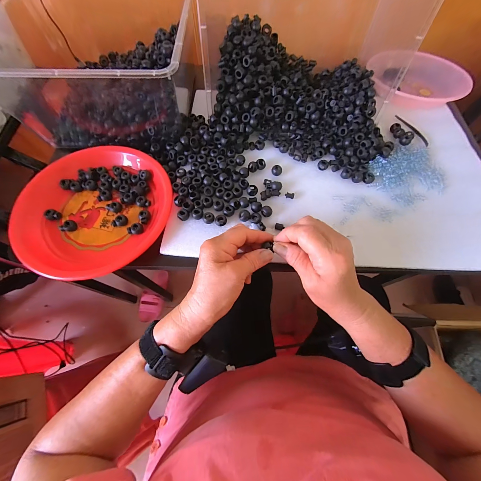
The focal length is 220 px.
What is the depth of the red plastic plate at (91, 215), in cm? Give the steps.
Endpoints: (11, 211), (171, 211)
Actual size ~ 25.0 cm
Size in the image = 171 - 11 = 160 px
Distance from the camera = focal length * actual size / size in the image = 220 * 25.0 / 160 = 34.4 cm
